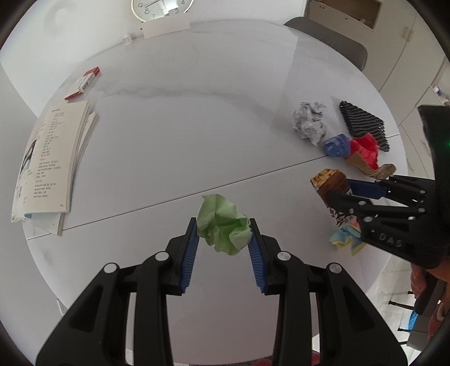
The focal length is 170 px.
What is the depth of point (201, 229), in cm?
10.7
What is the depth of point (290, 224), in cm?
20.0
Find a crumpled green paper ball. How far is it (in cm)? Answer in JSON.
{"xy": [223, 225], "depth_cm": 10.3}
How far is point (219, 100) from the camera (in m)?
0.283
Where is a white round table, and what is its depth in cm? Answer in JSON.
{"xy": [182, 126], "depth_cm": 25.9}
